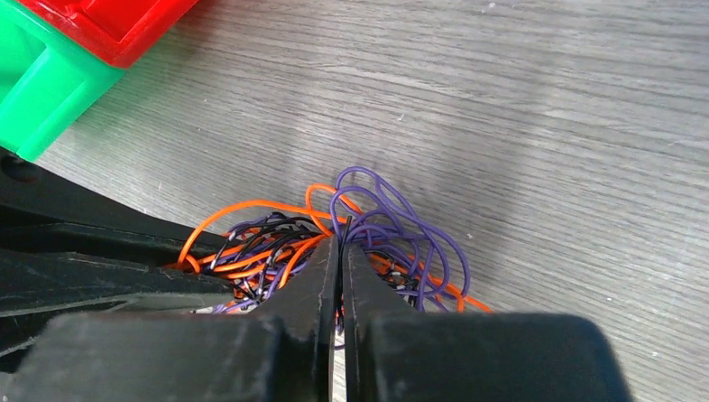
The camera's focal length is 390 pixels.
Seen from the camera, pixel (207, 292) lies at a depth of 5.6 inches.
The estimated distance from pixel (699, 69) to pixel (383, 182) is 4.2 inches.
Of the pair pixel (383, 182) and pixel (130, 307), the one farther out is pixel (383, 182).
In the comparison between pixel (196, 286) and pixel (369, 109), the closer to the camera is pixel (196, 286).
